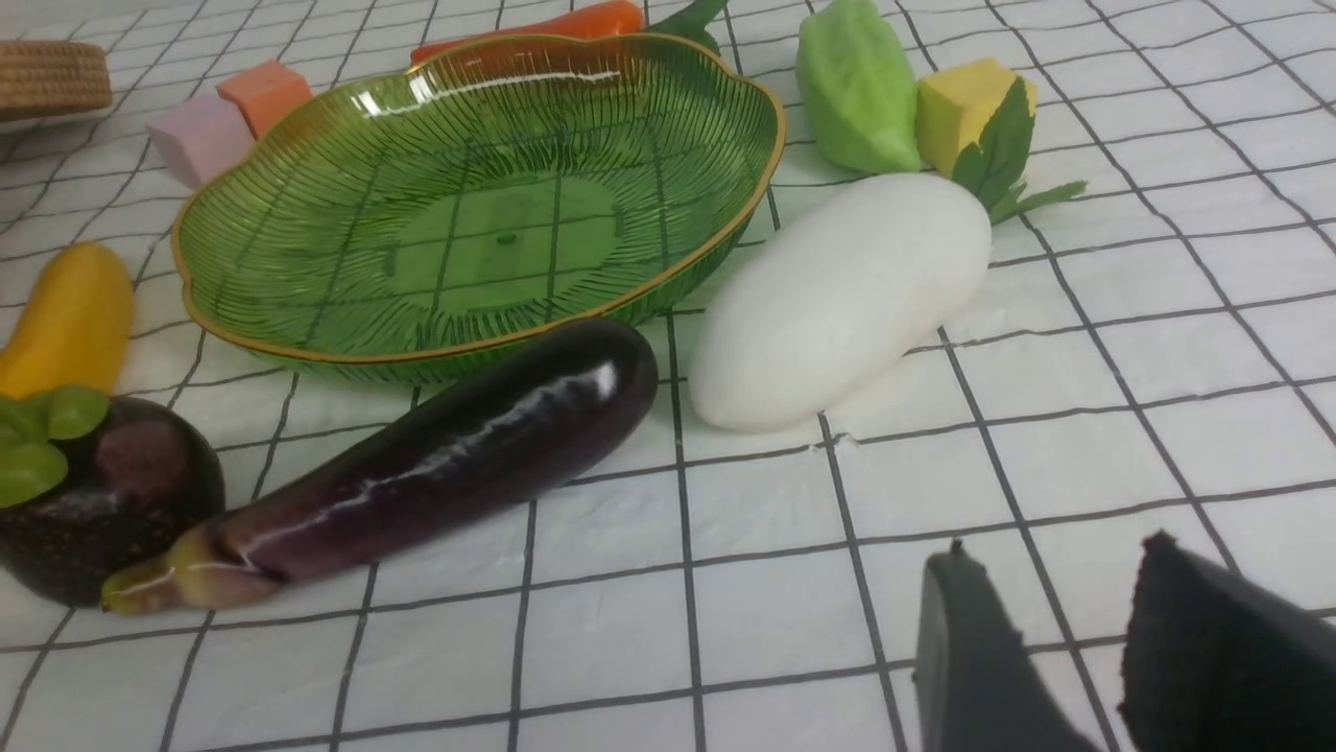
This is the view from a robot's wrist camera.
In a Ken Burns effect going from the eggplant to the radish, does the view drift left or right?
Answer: right
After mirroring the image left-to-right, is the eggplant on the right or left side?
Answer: right
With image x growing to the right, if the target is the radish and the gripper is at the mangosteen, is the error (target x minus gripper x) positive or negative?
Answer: positive
